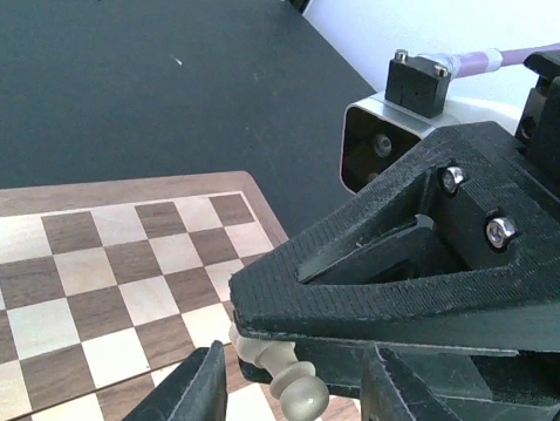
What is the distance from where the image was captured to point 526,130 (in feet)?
0.41

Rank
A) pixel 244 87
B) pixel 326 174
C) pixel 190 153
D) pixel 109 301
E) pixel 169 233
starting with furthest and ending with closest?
pixel 244 87 > pixel 326 174 > pixel 190 153 > pixel 169 233 > pixel 109 301

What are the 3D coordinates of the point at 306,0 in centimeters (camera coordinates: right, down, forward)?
(4.7, -37.1, 81.2)

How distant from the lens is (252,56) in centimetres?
60.0

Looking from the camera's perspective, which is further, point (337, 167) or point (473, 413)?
point (337, 167)

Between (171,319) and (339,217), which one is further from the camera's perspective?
(171,319)

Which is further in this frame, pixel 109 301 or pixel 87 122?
pixel 87 122

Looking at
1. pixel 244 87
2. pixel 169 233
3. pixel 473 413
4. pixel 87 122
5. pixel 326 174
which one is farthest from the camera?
pixel 244 87

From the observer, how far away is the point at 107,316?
0.895ft

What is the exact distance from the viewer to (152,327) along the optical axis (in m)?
0.28

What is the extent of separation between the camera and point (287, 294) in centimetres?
10.5

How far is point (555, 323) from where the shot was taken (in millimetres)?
90

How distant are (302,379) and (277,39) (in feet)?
2.08

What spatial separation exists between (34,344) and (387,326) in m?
0.22

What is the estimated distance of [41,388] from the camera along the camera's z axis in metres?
0.23

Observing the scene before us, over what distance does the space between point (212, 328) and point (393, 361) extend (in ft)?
0.76

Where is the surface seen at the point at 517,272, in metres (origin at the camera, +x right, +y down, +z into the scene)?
(0.049, 0.013, 0.092)

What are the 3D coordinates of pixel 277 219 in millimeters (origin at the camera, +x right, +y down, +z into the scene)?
(-2, 8, 389)

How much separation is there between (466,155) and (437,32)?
0.63m

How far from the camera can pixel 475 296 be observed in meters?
0.09

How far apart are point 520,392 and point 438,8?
2.205 ft

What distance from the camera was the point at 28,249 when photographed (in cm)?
27.8

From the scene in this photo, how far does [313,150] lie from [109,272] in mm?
296
